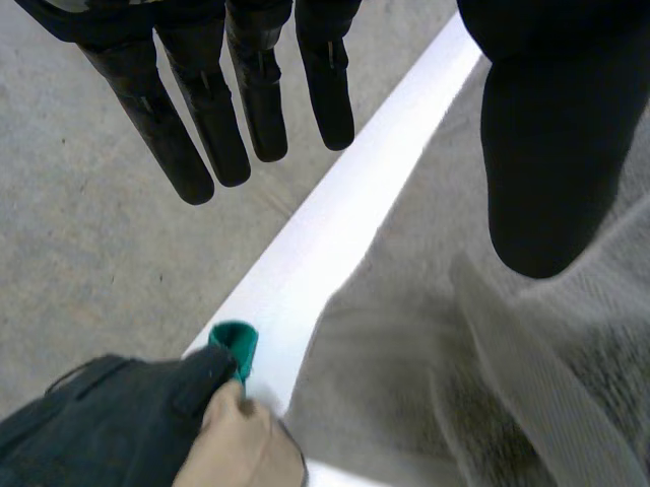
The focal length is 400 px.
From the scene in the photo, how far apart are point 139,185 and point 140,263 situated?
11.6 cm

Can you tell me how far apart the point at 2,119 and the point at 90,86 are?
114mm

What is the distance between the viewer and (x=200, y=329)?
643 mm

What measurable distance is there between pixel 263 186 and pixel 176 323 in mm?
259

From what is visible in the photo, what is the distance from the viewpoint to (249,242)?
2.162 ft

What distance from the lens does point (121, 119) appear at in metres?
0.556

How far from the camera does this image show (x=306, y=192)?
692 millimetres

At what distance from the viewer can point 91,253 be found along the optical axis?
56.4cm

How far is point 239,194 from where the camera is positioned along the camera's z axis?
642 mm

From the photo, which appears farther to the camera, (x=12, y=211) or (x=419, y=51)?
(x=419, y=51)

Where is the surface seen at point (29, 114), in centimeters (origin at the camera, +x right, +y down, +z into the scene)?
(-38.8, -17.5, 51.8)

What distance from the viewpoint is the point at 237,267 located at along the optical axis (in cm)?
65.6

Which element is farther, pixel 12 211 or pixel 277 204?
pixel 277 204

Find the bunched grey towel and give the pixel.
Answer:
[488,386]

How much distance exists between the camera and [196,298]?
635 millimetres

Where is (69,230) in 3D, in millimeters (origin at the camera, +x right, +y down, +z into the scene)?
(-356, -22, 549)

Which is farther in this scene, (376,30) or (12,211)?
(376,30)

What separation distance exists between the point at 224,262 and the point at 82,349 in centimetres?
24.1
